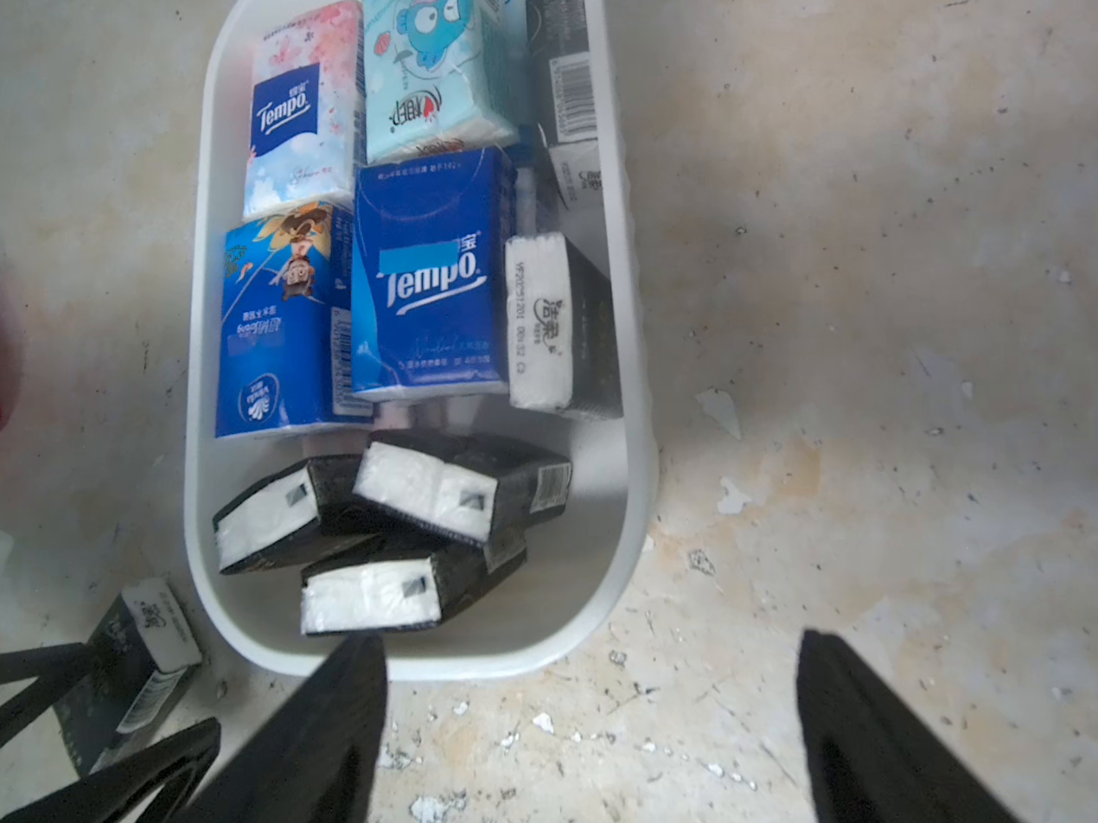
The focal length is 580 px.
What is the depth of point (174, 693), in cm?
25.4
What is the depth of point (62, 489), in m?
0.32
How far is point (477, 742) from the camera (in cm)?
21.8
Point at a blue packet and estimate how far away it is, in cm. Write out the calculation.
Location: (284, 329)
Edge pixels: (272, 215), (295, 433)
Size in the image = sqrt((295 - 272)**2 + (433 - 215)**2) = 219 px
True size ~ 7.3 cm
Distance from the camera = focal length * true size / size in the image = 580 * 7.3 / 219 = 19.3 cm
